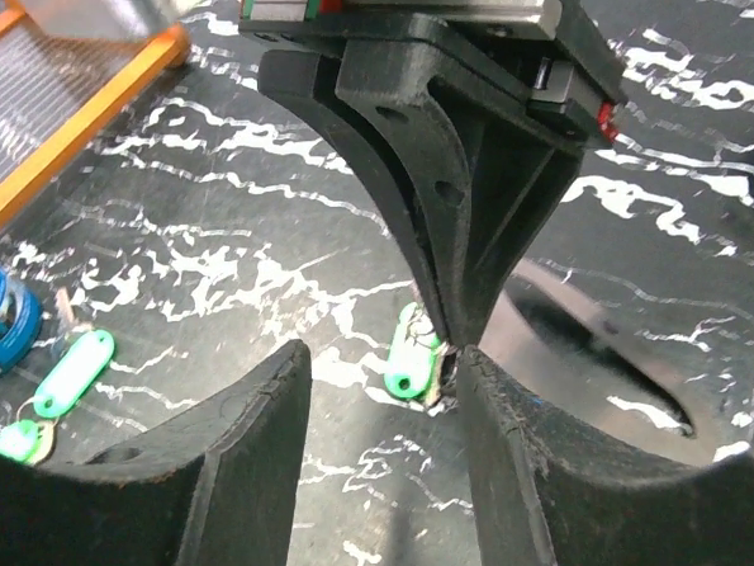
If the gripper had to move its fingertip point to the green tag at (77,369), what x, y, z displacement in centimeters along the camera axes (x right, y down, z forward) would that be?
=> -15.8, 2.5, 13.0
